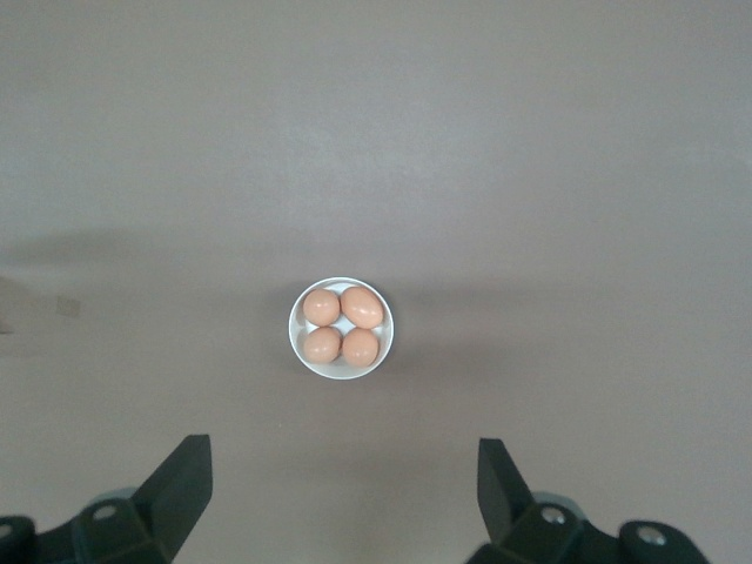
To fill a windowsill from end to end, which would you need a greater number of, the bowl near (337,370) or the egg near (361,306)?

the egg

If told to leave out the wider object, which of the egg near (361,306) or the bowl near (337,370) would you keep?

the egg

